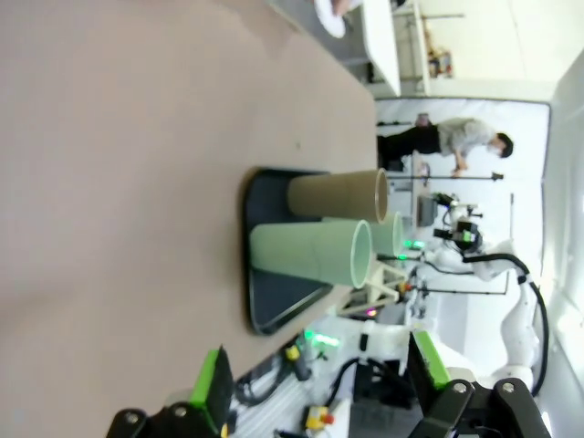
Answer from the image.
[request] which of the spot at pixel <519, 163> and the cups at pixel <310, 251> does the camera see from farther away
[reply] spot at pixel <519, 163>
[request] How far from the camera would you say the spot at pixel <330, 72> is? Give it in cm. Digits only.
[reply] 72.7
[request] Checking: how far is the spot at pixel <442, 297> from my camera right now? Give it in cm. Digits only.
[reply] 250.4
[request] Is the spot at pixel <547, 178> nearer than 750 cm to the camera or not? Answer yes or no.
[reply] yes
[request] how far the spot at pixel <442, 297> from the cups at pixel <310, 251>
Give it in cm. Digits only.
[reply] 248.1
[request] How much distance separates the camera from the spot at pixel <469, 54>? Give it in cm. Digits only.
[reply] 351.9
